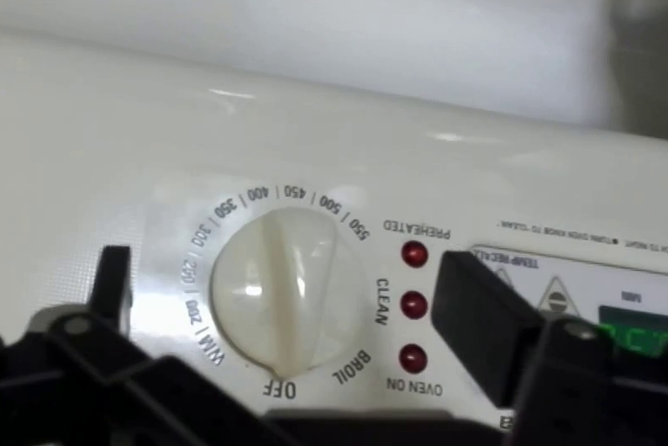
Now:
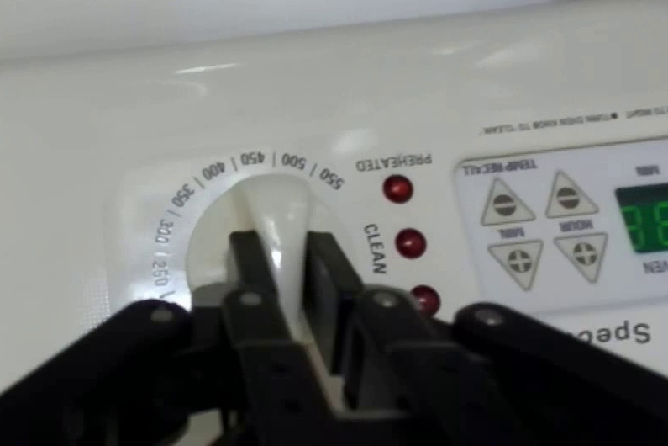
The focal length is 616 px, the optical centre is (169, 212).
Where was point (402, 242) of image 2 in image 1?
[407, 302]
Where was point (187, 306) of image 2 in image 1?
[205, 308]
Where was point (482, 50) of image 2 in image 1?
[516, 152]
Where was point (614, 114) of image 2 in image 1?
[615, 240]
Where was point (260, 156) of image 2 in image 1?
[301, 192]
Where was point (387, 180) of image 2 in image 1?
[407, 244]
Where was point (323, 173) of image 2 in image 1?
[353, 223]
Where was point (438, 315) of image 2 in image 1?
[422, 375]
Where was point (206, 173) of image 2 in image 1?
[250, 194]
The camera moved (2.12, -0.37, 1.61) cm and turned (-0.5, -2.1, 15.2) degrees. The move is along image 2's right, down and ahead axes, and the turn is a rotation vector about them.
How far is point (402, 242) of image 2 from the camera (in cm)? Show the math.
Same point in image 1: (407, 302)
Lens distortion: small
With the camera's turn undone = (407, 302) rotated by (0.5, 2.1, -15.2) degrees = (448, 228)
Parallax in x = 448 − 402 = 46 px
Pixels from centre = 448 − 169 = 279 px
Depth = (focal length × move right − pixels from centre × move ahead) ÷ parallax = (616 × 2.12 − 279 × 1.61) ÷ 46 = (1305.92 − 449.19) ÷ 46 = 856.73 ÷ 46 = 18.6 cm
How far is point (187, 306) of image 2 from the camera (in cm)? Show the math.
Same point in image 1: (205, 308)
Lens distortion: small
With the camera's turn undone = (205, 308) rotated by (0.5, 2.1, -15.2) degrees = (251, 287)
Parallax in x = 251 − 187 = 64 px
Pixels from centre = 251 − 169 = 82 px
Depth = (focal length × move right − pixels from centre × move ahead) ÷ parallax = (616 × 2.12 − 82 × 1.61) ÷ 64 = (1305.92 − 132.02) ÷ 64 = 1173.9 ÷ 64 = 18.3 cm
